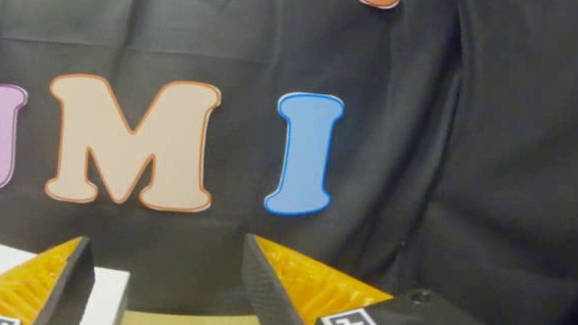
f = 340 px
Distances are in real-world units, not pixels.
distance the point at column 277, row 36 and the point at column 17, row 124
Tell me briefly.
Answer: About 24.2 inches.
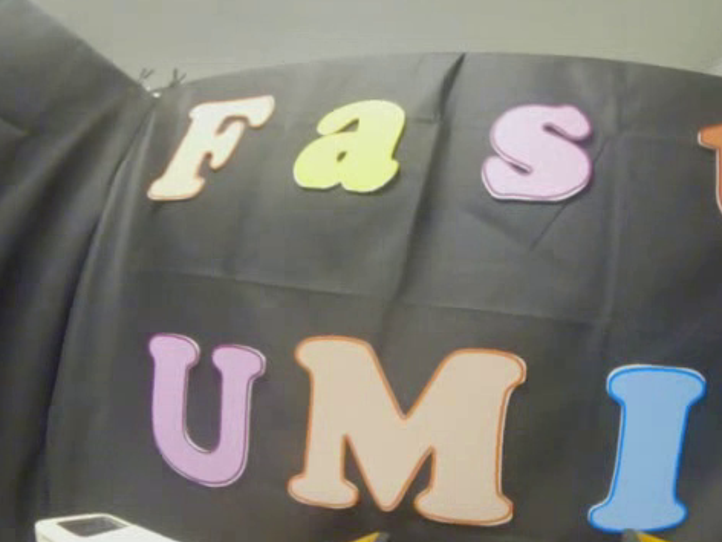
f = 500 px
distance the point at column 138, row 172 and the point at column 543, row 213
Tell me briefly.
Answer: About 35.9 inches.
